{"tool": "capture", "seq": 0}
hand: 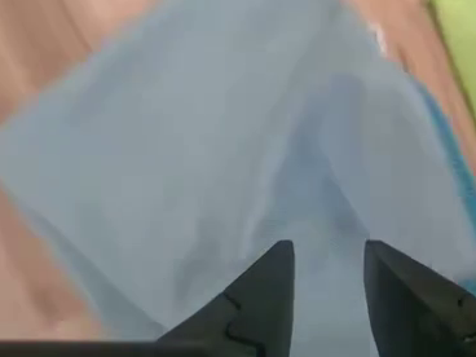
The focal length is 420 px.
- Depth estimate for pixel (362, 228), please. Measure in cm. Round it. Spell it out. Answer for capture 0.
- Twenty centimetres.
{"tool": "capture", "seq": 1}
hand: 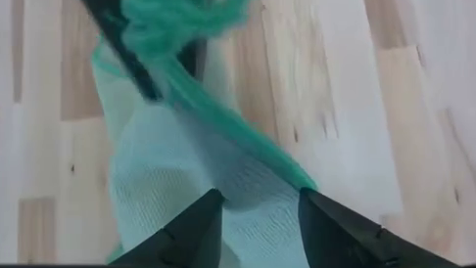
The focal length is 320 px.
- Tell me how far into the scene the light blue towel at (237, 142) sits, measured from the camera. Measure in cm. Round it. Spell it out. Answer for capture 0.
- Twenty-one centimetres.
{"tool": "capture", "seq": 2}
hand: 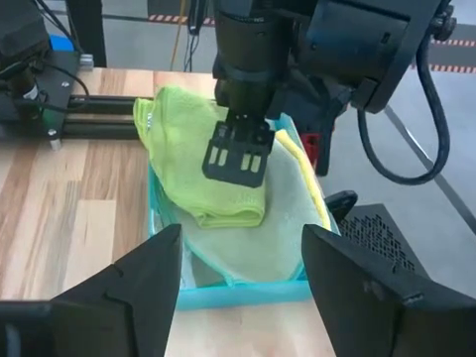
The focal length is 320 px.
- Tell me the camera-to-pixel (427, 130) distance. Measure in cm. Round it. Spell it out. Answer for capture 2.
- Two hundred nineteen centimetres.
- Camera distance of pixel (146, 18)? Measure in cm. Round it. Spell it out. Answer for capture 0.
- Twenty-two centimetres.
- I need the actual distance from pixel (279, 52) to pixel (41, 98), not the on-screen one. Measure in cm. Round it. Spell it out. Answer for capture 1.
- Twenty-four centimetres.
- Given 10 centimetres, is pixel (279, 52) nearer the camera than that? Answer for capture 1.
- No.
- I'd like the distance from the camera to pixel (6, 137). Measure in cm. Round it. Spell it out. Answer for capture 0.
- Twenty-one centimetres.
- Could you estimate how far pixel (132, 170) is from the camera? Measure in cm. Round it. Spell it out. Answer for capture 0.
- Twenty-one centimetres.
